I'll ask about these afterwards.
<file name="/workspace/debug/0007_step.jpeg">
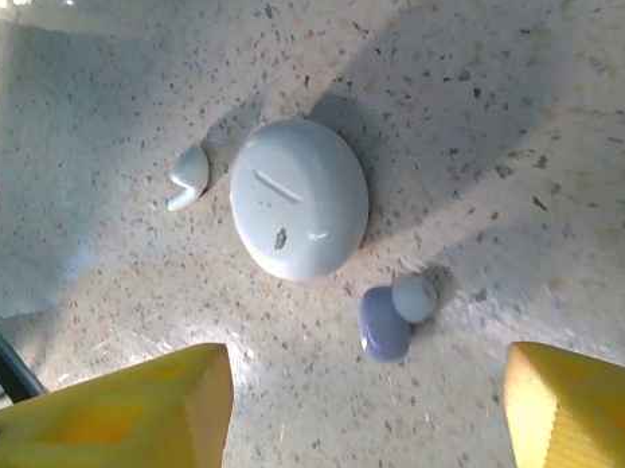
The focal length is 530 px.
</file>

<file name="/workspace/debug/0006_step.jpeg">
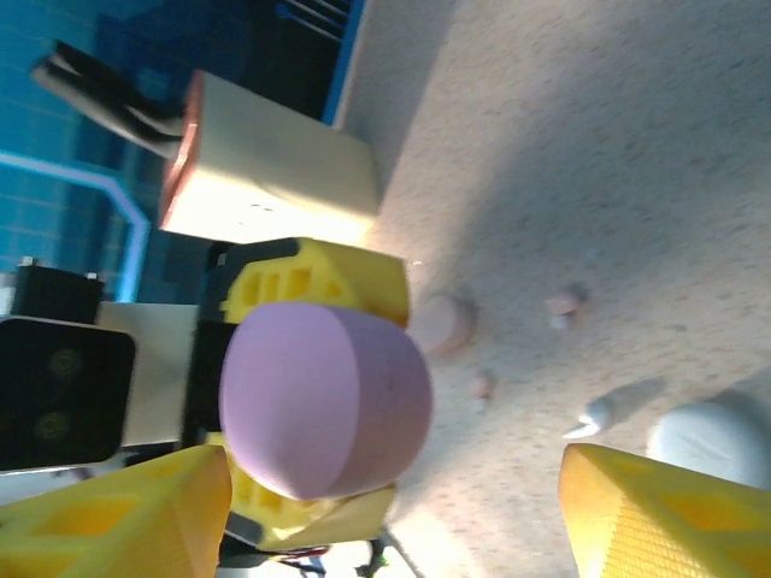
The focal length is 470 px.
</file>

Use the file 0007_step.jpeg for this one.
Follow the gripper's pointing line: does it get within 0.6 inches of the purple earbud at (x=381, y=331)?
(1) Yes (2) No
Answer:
2
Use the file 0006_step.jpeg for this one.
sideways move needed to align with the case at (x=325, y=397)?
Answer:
0.5 inches left
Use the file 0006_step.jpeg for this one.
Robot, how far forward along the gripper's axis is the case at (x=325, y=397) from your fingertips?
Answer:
0.2 inches
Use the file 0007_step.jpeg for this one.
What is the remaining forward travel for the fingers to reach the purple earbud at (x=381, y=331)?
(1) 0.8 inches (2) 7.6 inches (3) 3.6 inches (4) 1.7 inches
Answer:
4
